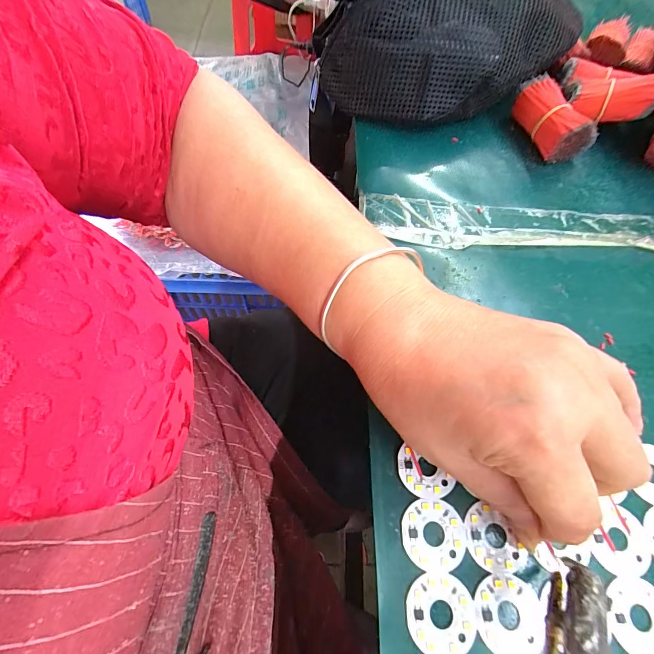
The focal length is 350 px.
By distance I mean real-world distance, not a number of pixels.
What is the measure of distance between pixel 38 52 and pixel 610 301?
340 mm

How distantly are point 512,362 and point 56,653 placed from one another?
6.91 inches

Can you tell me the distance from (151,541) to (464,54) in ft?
1.228

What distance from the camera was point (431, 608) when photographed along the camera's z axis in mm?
155

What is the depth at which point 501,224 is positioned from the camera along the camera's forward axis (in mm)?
263

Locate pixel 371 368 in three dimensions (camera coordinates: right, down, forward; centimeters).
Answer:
(2.1, 1.9, 16.2)

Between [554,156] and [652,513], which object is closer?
[652,513]

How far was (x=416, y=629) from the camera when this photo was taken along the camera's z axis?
5.96 inches

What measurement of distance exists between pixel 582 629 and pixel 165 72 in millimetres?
315

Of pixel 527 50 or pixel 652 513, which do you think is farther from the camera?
pixel 527 50

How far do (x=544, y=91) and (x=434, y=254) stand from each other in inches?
7.16

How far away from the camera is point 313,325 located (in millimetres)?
188

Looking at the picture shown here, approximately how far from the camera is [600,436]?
12.4 cm

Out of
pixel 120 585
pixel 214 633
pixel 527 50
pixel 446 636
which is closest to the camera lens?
pixel 120 585

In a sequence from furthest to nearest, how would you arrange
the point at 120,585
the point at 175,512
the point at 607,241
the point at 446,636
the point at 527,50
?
the point at 527,50 → the point at 607,241 → the point at 175,512 → the point at 446,636 → the point at 120,585

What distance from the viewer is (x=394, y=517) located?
172mm

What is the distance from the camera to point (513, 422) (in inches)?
4.73

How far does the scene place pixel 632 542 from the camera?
0.172 meters

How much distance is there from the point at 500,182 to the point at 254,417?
10.83 inches

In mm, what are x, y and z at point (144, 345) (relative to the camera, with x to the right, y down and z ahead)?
(-79, 8, 149)

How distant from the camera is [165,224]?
0.274 meters

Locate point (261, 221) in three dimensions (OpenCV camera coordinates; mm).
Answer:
(-37, -59, 193)

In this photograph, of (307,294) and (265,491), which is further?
(265,491)
